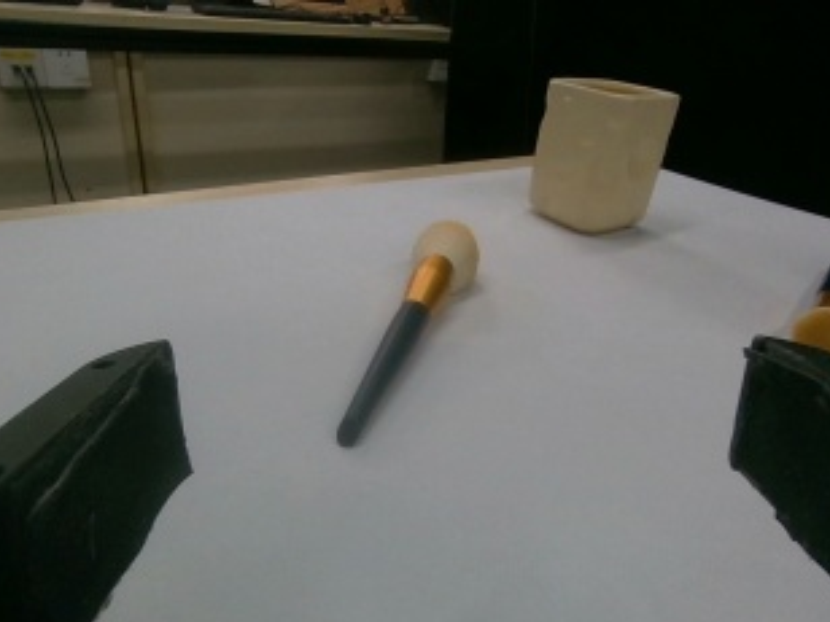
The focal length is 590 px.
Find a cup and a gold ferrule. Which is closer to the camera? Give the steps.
Cup: at (607, 125), depth ≈ 42.8 cm
Gold ferrule: at (429, 284), depth ≈ 31.6 cm
Comparison: 31.6 < 42.8
Answer: gold ferrule
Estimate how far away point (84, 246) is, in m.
0.373
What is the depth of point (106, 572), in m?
0.070
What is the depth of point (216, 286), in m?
0.341
